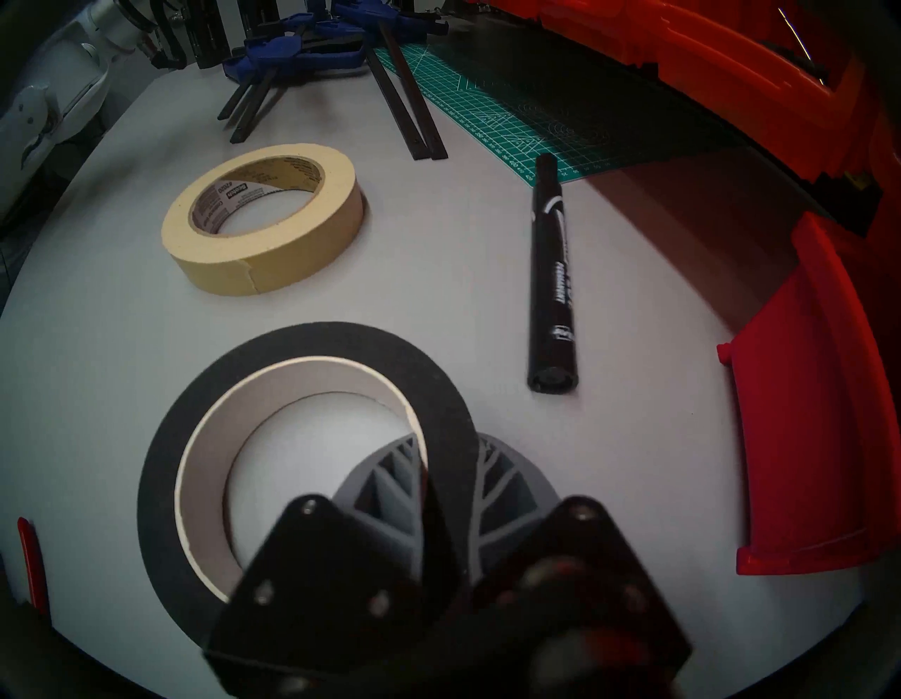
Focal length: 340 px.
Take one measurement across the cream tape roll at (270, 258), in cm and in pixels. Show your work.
Real size ~ 10.3 cm
Edges: (172, 255), (357, 184)
Size in the image = sqrt((357 - 172)**2 + (255 - 184)**2) = 198 px
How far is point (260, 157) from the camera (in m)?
0.20
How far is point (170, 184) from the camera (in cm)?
24.4
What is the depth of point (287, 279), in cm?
17.0
